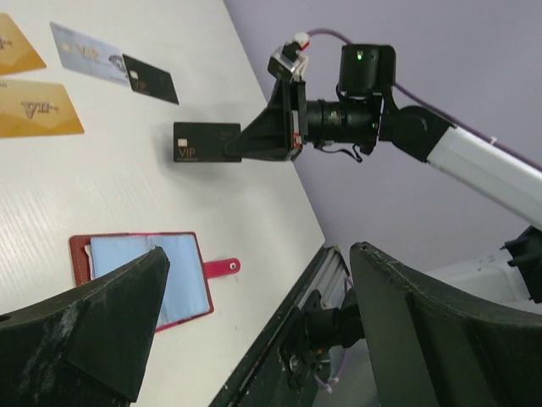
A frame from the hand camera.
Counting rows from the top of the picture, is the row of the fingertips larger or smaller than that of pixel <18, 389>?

smaller

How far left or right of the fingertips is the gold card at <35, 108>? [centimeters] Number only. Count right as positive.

-21.4

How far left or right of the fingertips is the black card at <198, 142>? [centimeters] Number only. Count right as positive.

-8.9

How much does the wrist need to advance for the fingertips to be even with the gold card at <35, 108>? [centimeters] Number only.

18.4

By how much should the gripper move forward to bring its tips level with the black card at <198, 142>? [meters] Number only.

0.256

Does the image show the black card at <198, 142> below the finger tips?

no

